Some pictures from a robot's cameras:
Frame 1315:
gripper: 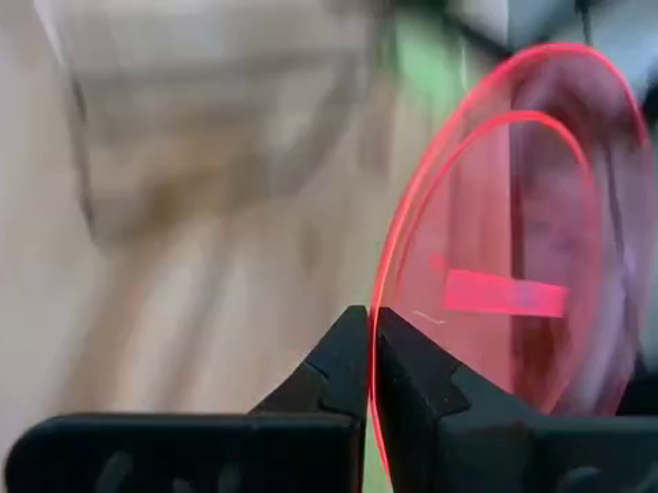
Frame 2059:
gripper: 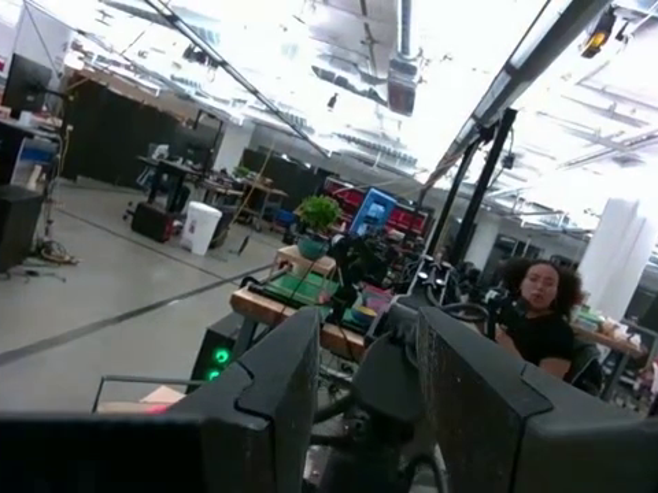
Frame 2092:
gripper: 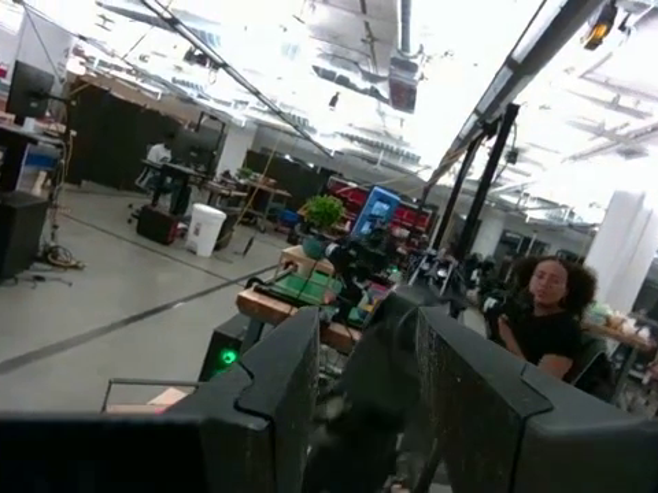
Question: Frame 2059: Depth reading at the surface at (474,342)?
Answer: ~8.2 centimetres

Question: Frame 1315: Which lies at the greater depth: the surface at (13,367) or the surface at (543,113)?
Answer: The surface at (13,367)

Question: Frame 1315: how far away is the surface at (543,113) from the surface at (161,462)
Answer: ~16.5 centimetres

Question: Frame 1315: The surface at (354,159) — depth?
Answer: ~49.6 centimetres

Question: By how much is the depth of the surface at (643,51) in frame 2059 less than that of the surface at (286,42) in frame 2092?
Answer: 231.3 centimetres

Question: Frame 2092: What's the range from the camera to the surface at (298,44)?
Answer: ~549.5 centimetres

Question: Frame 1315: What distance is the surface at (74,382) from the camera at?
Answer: ~30.7 centimetres

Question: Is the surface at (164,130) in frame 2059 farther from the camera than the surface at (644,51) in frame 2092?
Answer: Yes

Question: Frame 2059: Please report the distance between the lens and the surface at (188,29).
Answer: ~551.3 centimetres

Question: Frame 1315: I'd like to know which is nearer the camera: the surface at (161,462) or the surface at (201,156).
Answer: The surface at (161,462)

